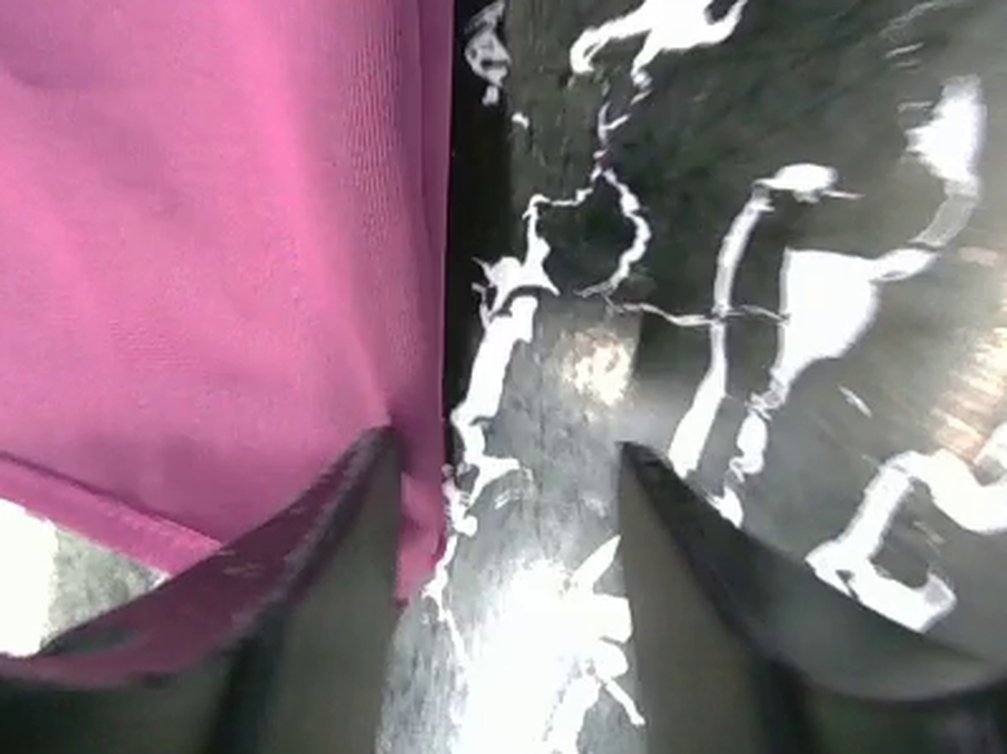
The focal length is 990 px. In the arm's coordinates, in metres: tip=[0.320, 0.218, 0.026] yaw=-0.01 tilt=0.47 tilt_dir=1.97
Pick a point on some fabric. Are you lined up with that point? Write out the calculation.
Fabric: pixel (74, 6)
Spot straight below the gripper: (526, 402)
Gap right in the image ≈ -0.068 m
Gap up in the image ≈ 0.064 m
Image right, in the arm's axes = (cos(yaw), sin(yaw)) = (cos(-0.01), sin(-0.01)) = (1.000, -0.010)
Image up, in the arm's axes = (-sin(yaw), cos(yaw)) = (0.010, 1.000)
Move = gap right × image right + gap up × image up = -0.068 × (1.000, -0.010) + 0.064 × (0.010, 1.000) = (-0.067, 0.065) m
Goal = tip + move = (0.320, 0.218) + (-0.067, 0.065) = (0.253, 0.283) m
Distance to move = √((-0.067)² + 0.065²) = 0.093 m
Lined up (within 0.02 m)? 0.093 ≥ 0.02, so no
